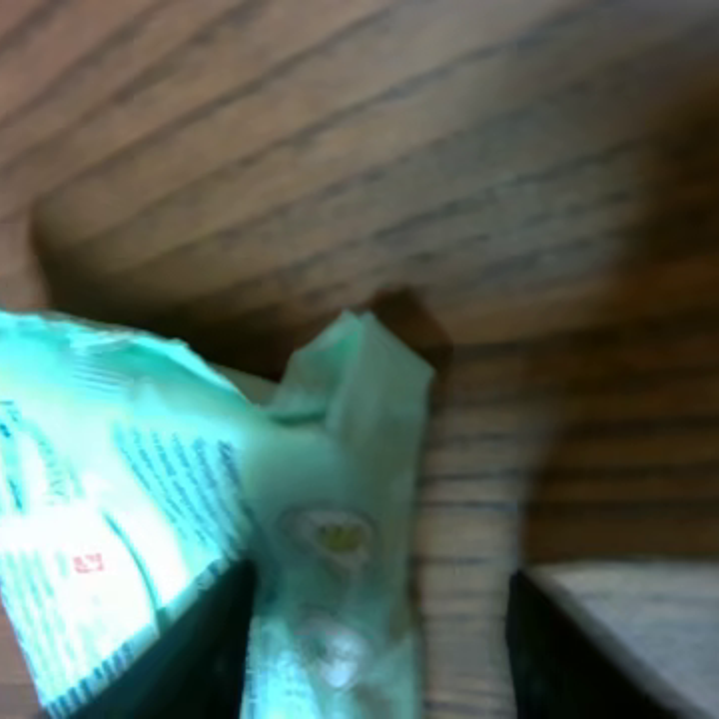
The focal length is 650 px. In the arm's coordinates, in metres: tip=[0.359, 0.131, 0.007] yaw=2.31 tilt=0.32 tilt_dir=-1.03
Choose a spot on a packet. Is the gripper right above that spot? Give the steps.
Packet: pixel (160, 466)
Where the gripper would land: (387, 585)
Offset right in the picture ≈ -0.031 m
Offset up in the picture ≈ 0.019 m
Picture right, in the arm's axes = (cos(yaw), sin(yaw)) = (cos(2.31), sin(2.31)) = (-0.674, 0.739)
Picture up, in the arm's axes = (-sin(yaw), cos(yaw)) = (-0.739, -0.674)
Move = offset right · picture right + offset up · picture up = -0.031 · (-0.674, 0.739) + 0.019 · (-0.739, -0.674) = (0.007, -0.036) m
New position = tip + move = (0.359, 0.131) + (0.007, -0.036) = (0.366, 0.095) m
Distance to move = √(0.007² + (-0.036)²) = 0.037 m
Lined up (within 0.02 m)? 0.037 ≥ 0.02, so no
